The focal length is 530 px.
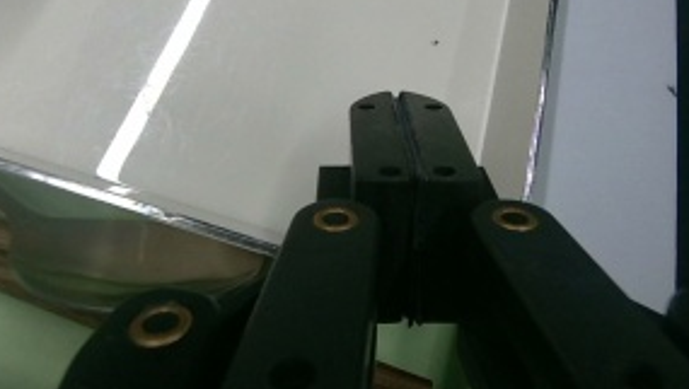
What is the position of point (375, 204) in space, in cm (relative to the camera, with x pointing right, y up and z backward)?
(0.5, -0.1, -8.5)

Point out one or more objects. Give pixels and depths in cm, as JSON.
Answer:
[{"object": "square white dish", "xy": [250, 30], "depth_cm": 14.6}]

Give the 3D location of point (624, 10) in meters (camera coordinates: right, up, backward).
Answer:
(0.092, 0.060, -0.165)

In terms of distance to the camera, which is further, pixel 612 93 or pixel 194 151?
pixel 612 93

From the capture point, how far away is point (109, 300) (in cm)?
9.5

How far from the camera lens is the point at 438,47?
0.15m

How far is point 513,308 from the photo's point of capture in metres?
0.06

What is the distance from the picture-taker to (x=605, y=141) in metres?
0.14

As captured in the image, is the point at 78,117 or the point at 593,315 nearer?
the point at 593,315

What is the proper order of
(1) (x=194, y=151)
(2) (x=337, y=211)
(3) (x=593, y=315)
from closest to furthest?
(3) (x=593, y=315) → (2) (x=337, y=211) → (1) (x=194, y=151)

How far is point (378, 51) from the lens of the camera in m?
0.15

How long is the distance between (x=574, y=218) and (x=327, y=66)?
0.254ft

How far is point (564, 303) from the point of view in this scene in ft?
0.20

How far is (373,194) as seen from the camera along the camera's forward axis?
0.08 metres

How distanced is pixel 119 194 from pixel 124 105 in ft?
0.08

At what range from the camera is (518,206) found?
80 millimetres

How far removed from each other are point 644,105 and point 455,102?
2.33 inches

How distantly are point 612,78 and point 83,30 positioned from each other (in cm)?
15.3
